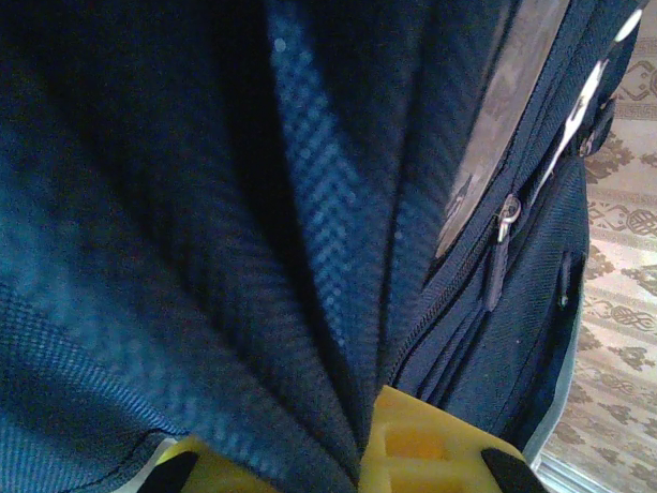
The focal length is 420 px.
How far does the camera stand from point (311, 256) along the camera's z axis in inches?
2.19

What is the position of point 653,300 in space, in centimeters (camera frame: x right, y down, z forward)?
(35.8, 6.0, 45.2)

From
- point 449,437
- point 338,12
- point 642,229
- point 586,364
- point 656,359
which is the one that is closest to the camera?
point 338,12

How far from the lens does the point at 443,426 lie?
0.070 m

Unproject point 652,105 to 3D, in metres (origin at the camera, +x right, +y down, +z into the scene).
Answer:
(0.269, -0.117, 0.342)

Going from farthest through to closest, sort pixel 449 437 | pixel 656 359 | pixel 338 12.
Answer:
1. pixel 656 359
2. pixel 449 437
3. pixel 338 12

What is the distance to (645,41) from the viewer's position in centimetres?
32.0

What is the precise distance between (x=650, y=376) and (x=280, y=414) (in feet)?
2.113

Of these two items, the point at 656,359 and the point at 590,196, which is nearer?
the point at 590,196

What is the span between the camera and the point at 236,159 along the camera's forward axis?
5.3 cm

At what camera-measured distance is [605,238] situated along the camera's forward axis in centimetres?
44.6

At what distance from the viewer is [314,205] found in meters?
0.052

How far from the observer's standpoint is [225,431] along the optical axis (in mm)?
48

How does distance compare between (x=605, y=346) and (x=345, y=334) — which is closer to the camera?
(x=345, y=334)

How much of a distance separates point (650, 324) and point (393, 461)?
552 millimetres

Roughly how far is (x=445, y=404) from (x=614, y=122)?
12.51 inches

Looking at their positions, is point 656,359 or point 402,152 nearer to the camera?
point 402,152

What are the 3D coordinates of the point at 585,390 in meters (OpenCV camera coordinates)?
(0.391, 0.219, 0.623)

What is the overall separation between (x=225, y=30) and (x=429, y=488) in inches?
2.57

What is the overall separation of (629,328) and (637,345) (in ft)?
0.096

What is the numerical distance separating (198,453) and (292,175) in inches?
1.72

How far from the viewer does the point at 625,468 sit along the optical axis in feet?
2.227

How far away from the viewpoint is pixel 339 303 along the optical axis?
56 mm
